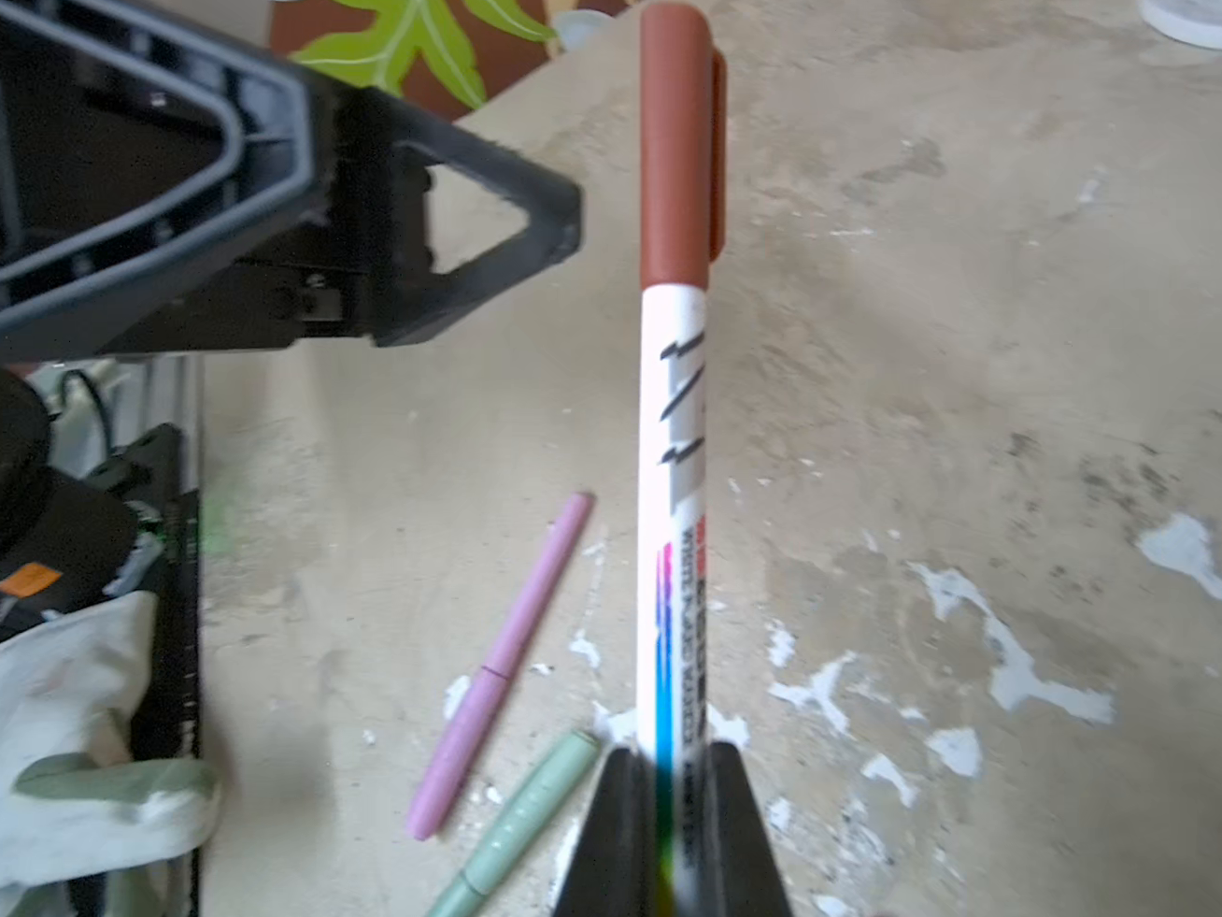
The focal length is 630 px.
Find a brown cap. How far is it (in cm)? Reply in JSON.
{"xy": [682, 63], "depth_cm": 9.7}
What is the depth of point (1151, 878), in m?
0.170
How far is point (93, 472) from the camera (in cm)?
42.8
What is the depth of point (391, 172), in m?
0.173
